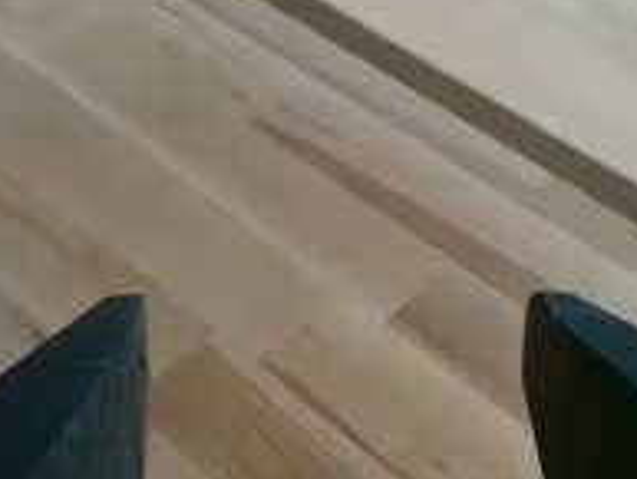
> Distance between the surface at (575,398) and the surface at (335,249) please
Approximately 34 centimeters.
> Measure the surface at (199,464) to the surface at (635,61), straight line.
Approximately 19 centimeters.
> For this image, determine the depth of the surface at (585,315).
Approximately 10 centimeters.
